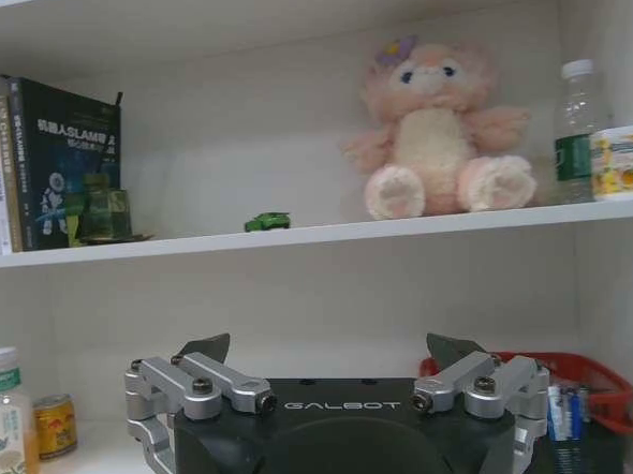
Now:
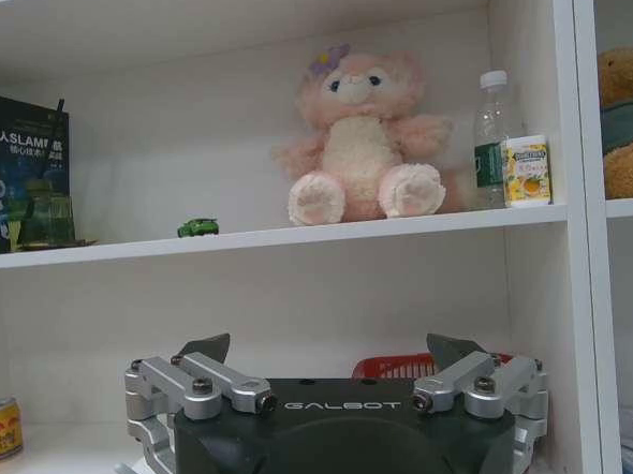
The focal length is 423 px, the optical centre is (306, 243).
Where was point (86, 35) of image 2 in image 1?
[149, 27]
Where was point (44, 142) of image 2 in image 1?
[98, 135]
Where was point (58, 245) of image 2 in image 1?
[118, 239]
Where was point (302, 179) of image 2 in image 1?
[383, 171]
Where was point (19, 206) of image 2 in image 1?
[77, 200]
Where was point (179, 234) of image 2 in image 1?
[247, 228]
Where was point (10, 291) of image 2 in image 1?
[58, 287]
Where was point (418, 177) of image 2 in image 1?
[510, 169]
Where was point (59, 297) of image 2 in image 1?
[109, 293]
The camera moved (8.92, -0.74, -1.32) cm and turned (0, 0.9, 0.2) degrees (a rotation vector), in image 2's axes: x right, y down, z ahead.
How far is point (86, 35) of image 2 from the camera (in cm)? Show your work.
Same point in image 1: (149, 27)
Lens distortion: small
Without the rotation = (149, 27) rotated by (0, -0.9, -0.2) degrees = (141, 26)
Shift in x = 141 - 86 = 55 px
Pixels from centre = 141 - 306 = -165 px
Depth = (focal length × move right - pixels from centre × move ahead) / shift = (423 × 8.92 - (-165) × (-1.32)) / 55 = (3773.16 - 217.8) / 55 = 3555.36 / 55 = 64.6 cm
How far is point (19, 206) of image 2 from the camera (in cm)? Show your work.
Same point in image 1: (77, 200)
Lens distortion: small
Without the rotation = (77, 200) rotated by (0, -0.9, -0.2) degrees = (68, 200)
Shift in x = 68 - 19 = 49 px
Pixels from centre = 68 - 306 = -238 px
Depth = (focal length × move right - pixels from centre × move ahead) / shift = (423 × 8.92 - (-238) × (-1.32)) / 49 = (3773.16 - 314.16) / 49 = 3459 / 49 = 70.6 cm
